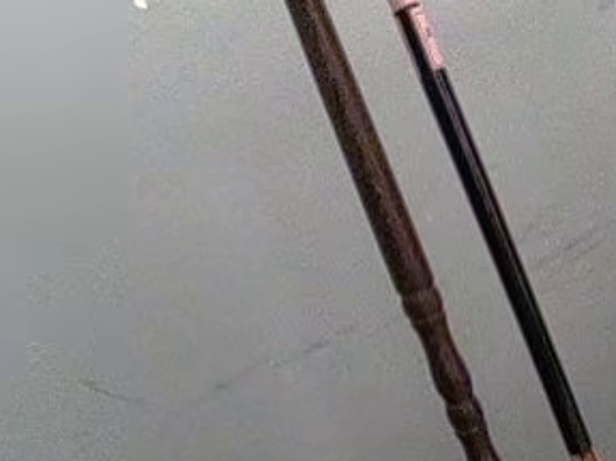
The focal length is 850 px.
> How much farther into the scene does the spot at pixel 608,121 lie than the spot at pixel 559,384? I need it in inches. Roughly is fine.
about 7 inches
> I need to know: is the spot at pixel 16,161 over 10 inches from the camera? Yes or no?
yes
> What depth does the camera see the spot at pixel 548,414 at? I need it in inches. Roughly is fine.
about 17 inches
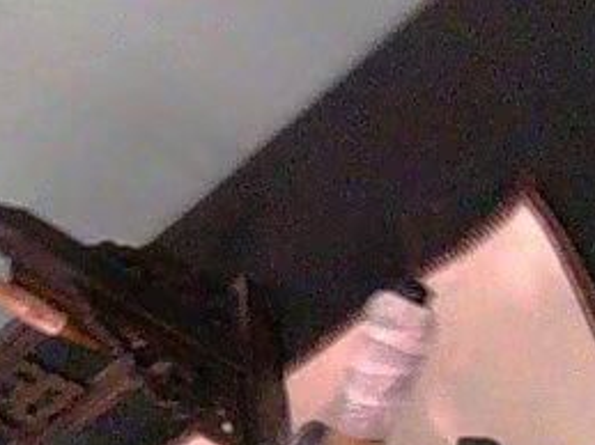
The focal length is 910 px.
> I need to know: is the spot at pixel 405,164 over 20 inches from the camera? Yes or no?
no
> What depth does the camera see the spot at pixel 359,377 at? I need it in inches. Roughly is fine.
about 8 inches
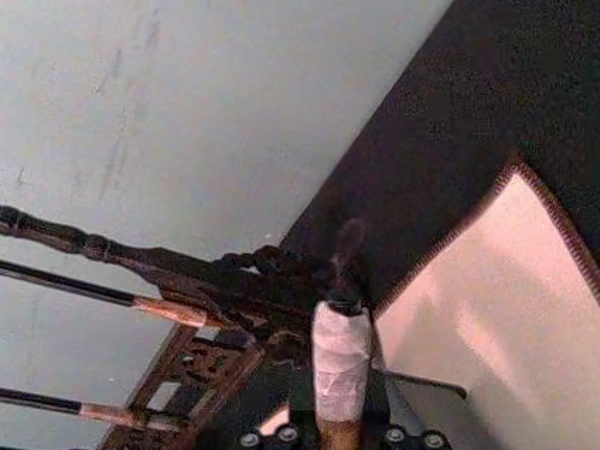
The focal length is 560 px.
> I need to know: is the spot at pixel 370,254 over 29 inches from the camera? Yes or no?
no
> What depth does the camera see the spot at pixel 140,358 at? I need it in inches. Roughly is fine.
about 25 inches
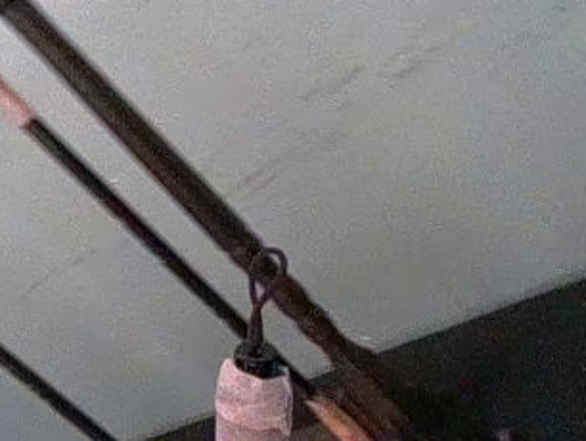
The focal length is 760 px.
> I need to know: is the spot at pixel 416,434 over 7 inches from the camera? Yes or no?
yes
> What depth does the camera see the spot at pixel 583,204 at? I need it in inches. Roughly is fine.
about 17 inches
